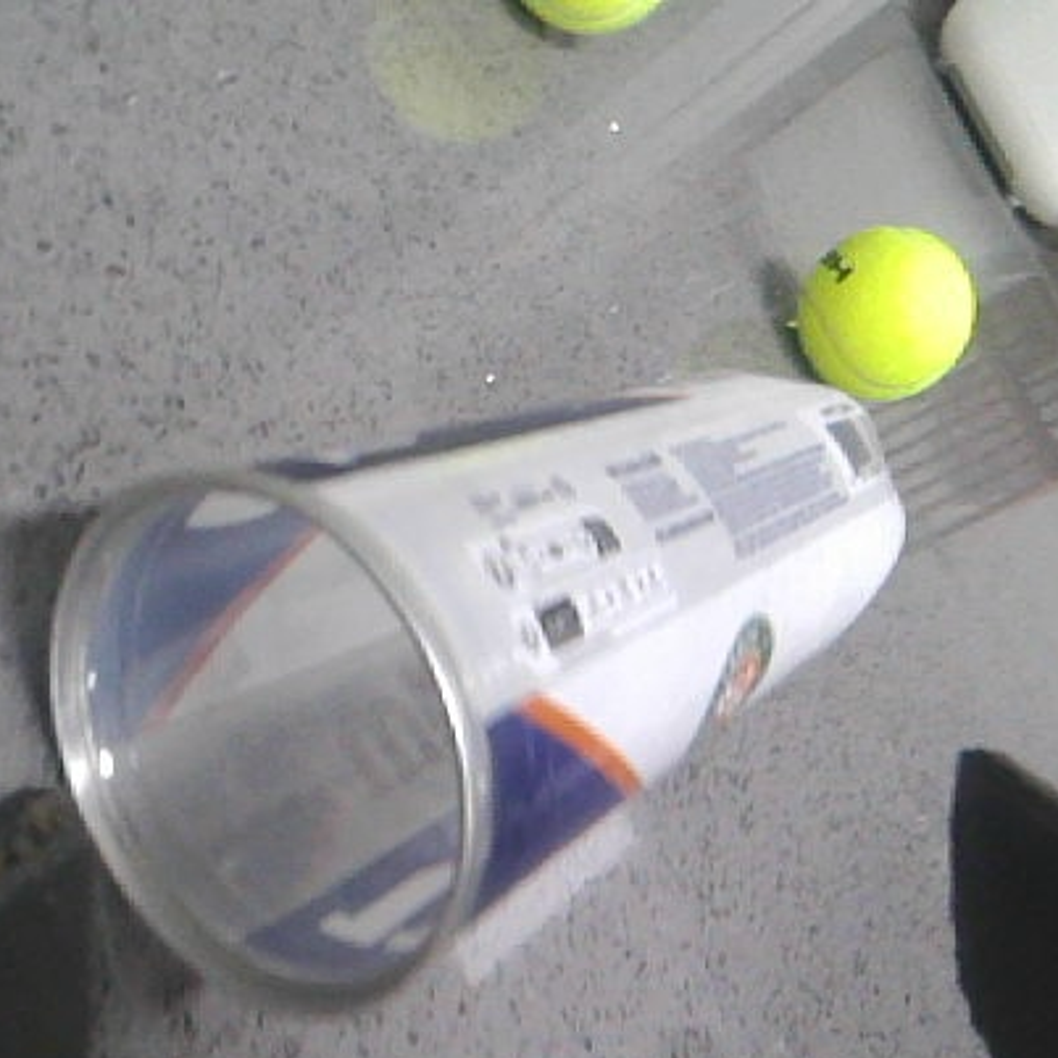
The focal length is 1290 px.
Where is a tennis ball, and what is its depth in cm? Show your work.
Position in the image: (885, 309)
Endpoints: (805, 353), (967, 272)
Size in the image = √((967 - 805)² + (353 - 272)²) = 181 px
Physical size ≈ 6.5 cm
Depth = focal length × physical size / size in the image = 1290 × 6.5 / 181 = 46.3 cm
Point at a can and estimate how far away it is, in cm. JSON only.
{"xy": [253, 743], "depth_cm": 22.1}
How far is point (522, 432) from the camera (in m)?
0.21
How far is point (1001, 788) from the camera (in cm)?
10.6
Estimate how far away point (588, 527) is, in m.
0.20
